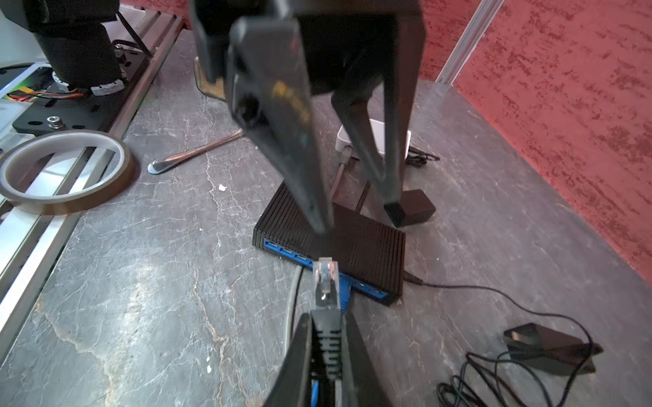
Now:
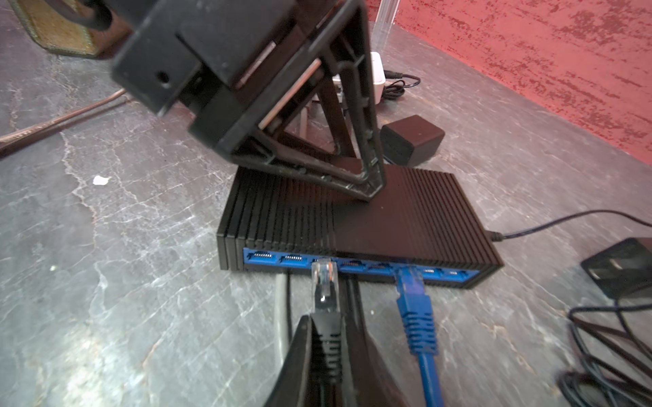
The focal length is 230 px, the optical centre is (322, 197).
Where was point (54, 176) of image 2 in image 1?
[202, 180]
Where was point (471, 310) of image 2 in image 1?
[402, 327]
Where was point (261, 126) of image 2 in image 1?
moved
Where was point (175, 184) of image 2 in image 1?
[256, 199]
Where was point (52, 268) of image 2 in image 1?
[200, 229]
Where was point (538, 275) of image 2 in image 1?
[463, 326]
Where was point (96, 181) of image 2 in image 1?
[220, 188]
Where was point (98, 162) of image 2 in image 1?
[221, 176]
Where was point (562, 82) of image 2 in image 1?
[590, 183]
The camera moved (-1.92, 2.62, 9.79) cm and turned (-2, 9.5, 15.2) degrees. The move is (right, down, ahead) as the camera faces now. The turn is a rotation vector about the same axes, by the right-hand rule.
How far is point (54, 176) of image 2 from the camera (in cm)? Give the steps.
In image 1: (202, 180)
Lens distortion: small
With the camera's turn undone = (202, 180) rotated by (2, -9.5, -15.2) degrees = (147, 211)
Shift in x = 147 - 54 = 93 px
Pixels from centre = 147 - 322 = -175 px
Depth = (focal length * move right - pixels from centre * move ahead) / shift = (230 * (-1.92) - (-175) * 9.79) / 93 = (-441.6 - (-1713.25)) / 93 = 1271.65 / 93 = 13.7 cm
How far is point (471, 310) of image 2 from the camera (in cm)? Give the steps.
In image 1: (402, 327)
Lens distortion: small, but non-square pixels can throw off triangulation
Depth ≈ 12.9 cm
